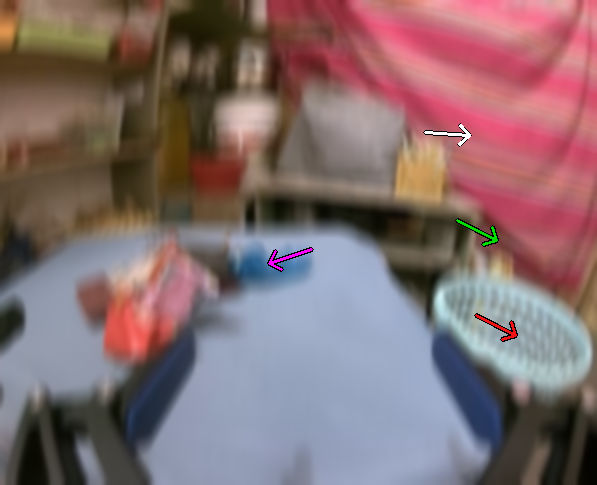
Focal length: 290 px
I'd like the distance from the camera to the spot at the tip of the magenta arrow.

About 0.410 metres from the camera.

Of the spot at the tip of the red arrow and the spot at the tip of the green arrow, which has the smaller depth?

Going with the spot at the tip of the red arrow.

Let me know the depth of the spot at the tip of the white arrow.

Close to 0.979 metres.

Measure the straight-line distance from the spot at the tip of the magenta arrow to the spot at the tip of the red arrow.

0.429 metres or so.

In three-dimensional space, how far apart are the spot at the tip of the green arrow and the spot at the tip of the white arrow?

Roughly 0.509 metres in a straight line.

